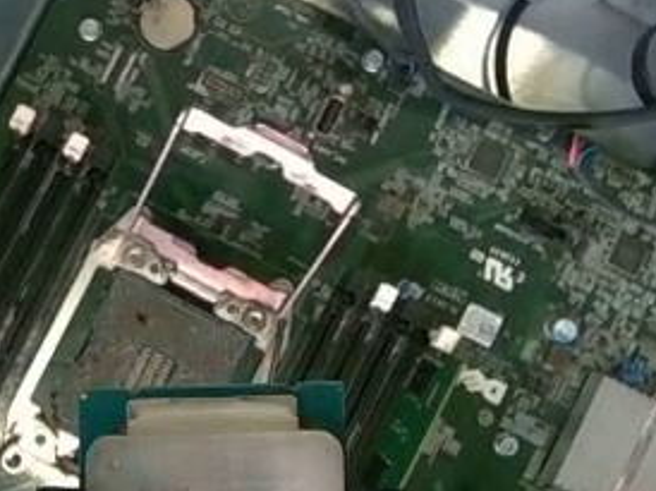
3D dist pixel (219,154) to the cpu cover at pixel (259,199) = 2.1 centimetres.
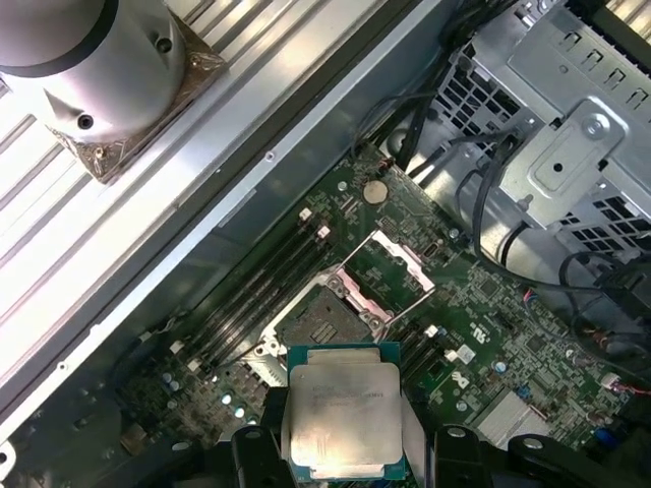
3D dist pixel (333,400) to pixel (487,348) = 21.8 centimetres.
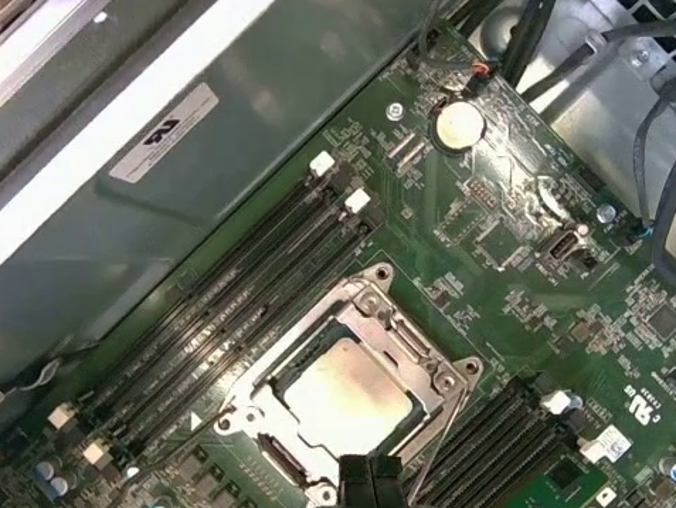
3D dist pixel (574,64) to the green circuit board at pixel (622,345) = 12.8 centimetres.
